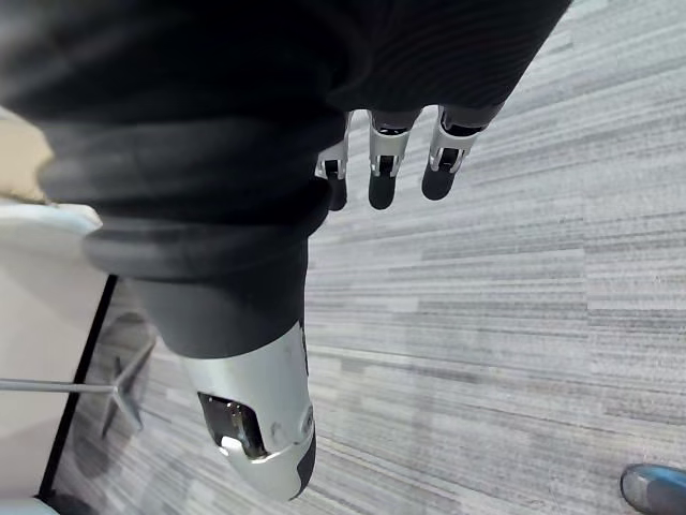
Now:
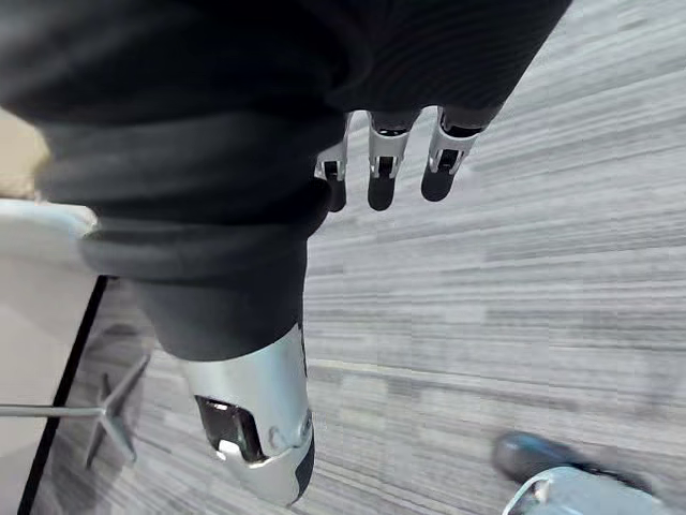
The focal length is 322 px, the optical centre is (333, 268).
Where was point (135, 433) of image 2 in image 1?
[142, 407]
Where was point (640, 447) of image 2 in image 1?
[516, 415]
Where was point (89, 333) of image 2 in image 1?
[103, 320]
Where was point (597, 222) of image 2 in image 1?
[505, 232]
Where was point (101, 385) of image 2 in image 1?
[114, 366]
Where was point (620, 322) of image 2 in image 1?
[512, 315]
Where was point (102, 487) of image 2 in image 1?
[114, 453]
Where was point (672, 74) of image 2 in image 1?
[581, 100]
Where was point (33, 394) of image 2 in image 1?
[55, 372]
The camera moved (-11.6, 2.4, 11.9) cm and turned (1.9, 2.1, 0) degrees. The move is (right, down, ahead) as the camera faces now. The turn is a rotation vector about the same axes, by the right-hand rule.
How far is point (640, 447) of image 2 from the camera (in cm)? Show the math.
Match in image 1: (516, 415)
Lens distortion: too large to triangulate
Estimated depth ≈ 39.8 cm
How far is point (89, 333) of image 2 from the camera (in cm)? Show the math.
Match in image 1: (103, 320)
Lens distortion: small
Corrected for the turn = (103, 320) rotated by (-1.9, -2.1, 0) degrees = (83, 333)
Shift in x = 83 - 89 = -6 px, too small to triangulate
Estimated depth ≈ 153.3 cm
